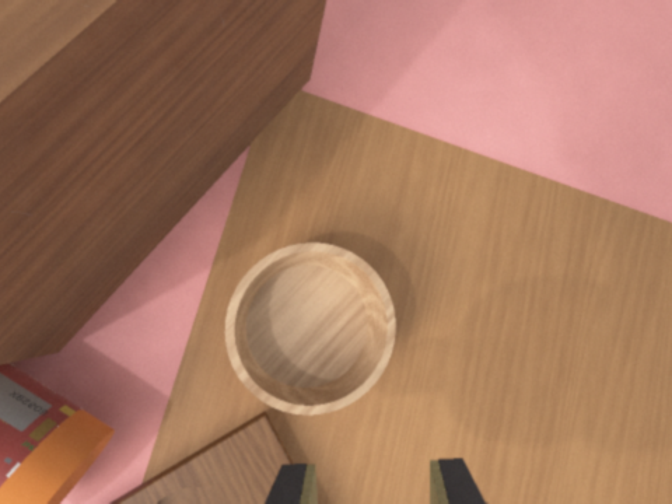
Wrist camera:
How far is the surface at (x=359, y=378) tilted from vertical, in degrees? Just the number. 10
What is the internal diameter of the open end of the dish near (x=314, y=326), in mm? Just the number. 67
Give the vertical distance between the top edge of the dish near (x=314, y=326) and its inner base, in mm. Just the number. 24
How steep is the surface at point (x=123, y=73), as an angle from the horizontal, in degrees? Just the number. 90
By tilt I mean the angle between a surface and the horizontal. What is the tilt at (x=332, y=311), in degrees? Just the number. 0
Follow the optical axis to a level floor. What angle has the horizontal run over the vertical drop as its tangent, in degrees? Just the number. 11
